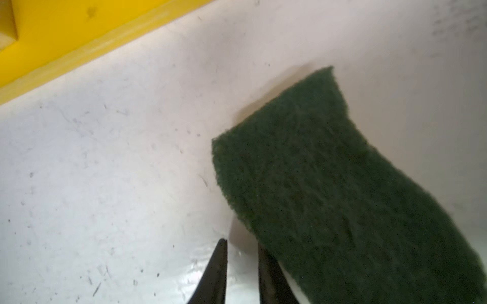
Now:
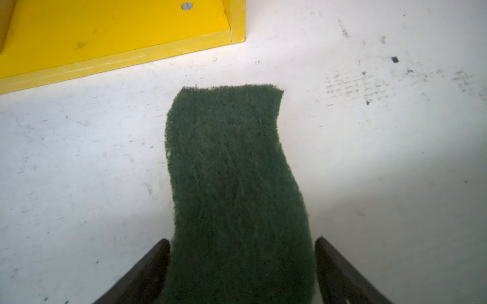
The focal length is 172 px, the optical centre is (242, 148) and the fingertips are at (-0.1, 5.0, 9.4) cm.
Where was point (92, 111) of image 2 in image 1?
[128, 96]
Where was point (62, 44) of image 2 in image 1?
[74, 16]
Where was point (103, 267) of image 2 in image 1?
[179, 250]
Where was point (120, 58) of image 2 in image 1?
[139, 23]
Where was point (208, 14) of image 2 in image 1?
out of view
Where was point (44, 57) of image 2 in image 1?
[63, 39]
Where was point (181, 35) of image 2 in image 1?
out of view
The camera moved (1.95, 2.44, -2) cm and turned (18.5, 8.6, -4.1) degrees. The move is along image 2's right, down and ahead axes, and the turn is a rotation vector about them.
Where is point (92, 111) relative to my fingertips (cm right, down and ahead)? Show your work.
Same point in image 1: (128, 96)
Lens distortion: small
Without the rotation = (128, 96) rotated by (-18.5, -8.6, 4.1) degrees = (97, 141)
Disparity in y = 141 - 111 = 30 px
Pixels from centre = 141 - 148 = -7 px
Depth = (focal length * move down - pixels from centre * move ahead) / disparity = (172 * 2.44 - (-7) * (-2)) / 30 = (419.68 - 14) / 30 = 405.68 / 30 = 13.5 cm
Right of the camera = (x - centre x) * depth / focal length = (92 - 242) * 13.5 / 172 = -11.8 cm
Down from the camera = (y - centre y) * depth / focal length = (111 - 148) * 13.5 / 172 = -2.9 cm
Offset = (right, down, depth) - fingertips = (-11.8, -2.9, 13.5) - (-0.1, 5.0, 9.4) = (-11.7, -7.9, 4.1) cm
Is that point where the fingertips would close? no
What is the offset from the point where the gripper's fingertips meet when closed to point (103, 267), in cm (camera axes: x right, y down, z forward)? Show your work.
Same point in image 1: (179, 250)
Lens distortion: small
Without the rotation = (179, 250) rotated by (-18.5, -8.6, 4.1) degrees = (107, 354)
Disparity in y = 354 - 267 = 87 px
Pixels from centre = 354 - 148 = 206 px
Depth = (focal length * move down - pixels from centre * move ahead) / disparity = (172 * 2.44 - 206 * (-2)) / 87 = (419.68 - (-412)) / 87 = 831.68 / 87 = 9.6 cm
Right of the camera ~ -7.8 cm
Down from the camera ~ 6.2 cm
Offset = (right, down, depth) - fingertips = (-7.8, 6.2, 9.6) - (-0.1, 5.0, 9.4) = (-7.7, 1.2, 0.2) cm
Is that point where the fingertips would close? no
